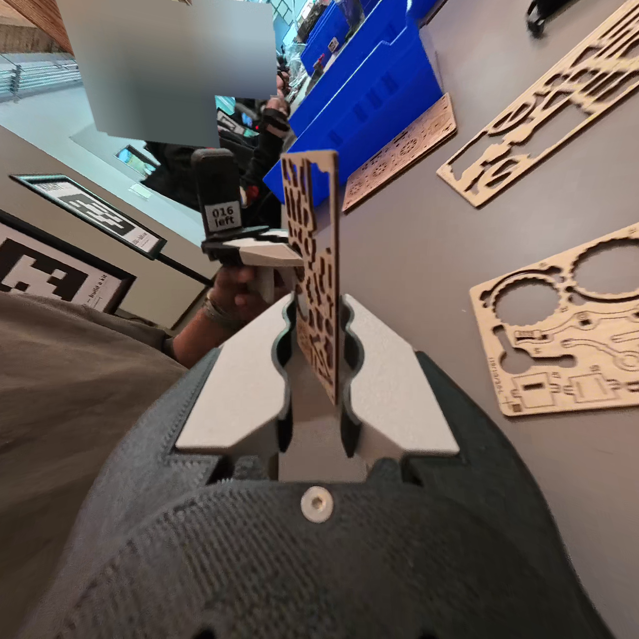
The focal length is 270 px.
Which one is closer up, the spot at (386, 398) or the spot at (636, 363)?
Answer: spot at (386, 398)
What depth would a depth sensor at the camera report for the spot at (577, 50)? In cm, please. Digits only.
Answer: 22.1
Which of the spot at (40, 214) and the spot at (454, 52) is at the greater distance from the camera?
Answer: spot at (40, 214)
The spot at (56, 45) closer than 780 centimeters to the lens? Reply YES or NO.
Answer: YES
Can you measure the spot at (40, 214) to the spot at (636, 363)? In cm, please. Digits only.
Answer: 459.5
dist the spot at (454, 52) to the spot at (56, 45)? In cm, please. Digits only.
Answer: 608.9
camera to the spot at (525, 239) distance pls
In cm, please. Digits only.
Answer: 18.5
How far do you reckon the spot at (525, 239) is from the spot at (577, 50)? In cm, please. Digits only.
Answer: 18.5
